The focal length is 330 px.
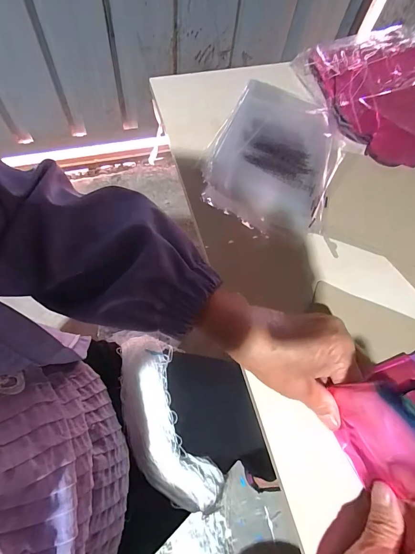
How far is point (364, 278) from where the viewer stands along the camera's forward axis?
1.129 feet

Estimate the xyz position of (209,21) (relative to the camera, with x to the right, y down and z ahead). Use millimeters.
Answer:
(5, -839, 1077)

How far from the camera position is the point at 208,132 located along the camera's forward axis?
0.409 m

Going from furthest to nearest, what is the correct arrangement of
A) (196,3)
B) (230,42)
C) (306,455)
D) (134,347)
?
(230,42), (196,3), (134,347), (306,455)

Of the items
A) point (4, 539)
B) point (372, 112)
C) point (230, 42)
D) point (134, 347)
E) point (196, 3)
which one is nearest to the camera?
point (4, 539)

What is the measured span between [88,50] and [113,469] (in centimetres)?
135.1

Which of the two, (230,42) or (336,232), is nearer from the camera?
(336,232)

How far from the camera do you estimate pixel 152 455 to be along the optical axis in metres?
0.432

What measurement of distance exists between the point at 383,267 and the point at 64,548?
0.377 metres

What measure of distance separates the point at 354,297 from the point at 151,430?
30.2 centimetres

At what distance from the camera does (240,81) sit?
430 millimetres

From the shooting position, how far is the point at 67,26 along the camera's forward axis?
1.129 metres

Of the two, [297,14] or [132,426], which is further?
[297,14]

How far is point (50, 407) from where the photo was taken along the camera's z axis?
27.5 centimetres

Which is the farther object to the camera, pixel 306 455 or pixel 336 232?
pixel 336 232

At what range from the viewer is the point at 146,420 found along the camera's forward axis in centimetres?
42.9

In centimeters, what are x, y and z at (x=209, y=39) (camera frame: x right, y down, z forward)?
(0.6, -81.3, 112.5)

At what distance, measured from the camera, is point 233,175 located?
0.375 metres

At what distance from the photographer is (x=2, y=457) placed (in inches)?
8.17

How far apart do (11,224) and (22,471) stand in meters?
0.171

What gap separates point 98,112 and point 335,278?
1290 millimetres

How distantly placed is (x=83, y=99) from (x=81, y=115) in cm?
6.3

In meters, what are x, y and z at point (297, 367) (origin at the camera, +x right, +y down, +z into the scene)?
(0.066, 0.067, 0.240)
